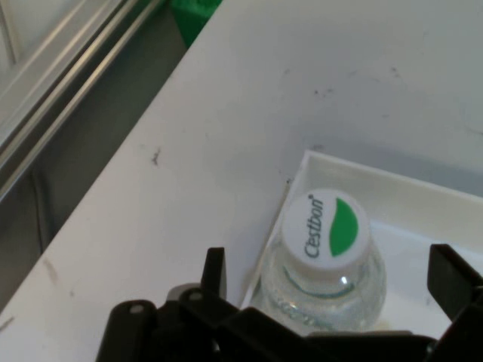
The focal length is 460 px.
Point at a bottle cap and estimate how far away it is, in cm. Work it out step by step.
Location: (326, 231)
Opposite edges: (310, 192), (342, 275)
Size in pixels = sqrt((342 - 310)^2 + (275 - 192)^2) = 89 px
Real size: about 3.2 cm
Distance = focal length * real size / size in pixels = 460 * 3.2 / 89 = 16.5 cm
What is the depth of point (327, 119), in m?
0.411
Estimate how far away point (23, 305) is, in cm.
38.0
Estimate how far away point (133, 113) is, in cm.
76.9
